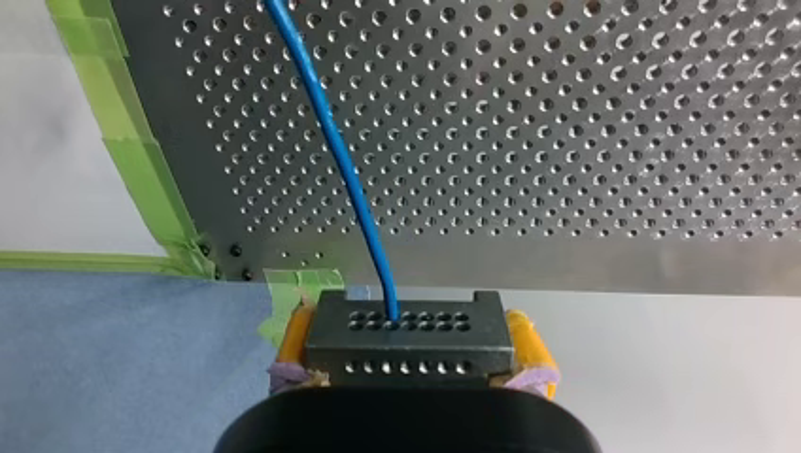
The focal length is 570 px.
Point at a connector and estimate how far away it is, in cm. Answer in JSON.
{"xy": [407, 335], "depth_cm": 11.5}
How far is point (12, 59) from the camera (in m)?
0.392
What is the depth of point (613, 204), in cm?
41.0
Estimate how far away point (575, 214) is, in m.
0.421
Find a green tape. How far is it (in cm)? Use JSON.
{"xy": [142, 170], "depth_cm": 44.4}
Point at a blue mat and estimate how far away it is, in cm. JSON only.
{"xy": [114, 359], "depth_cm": 64.8}
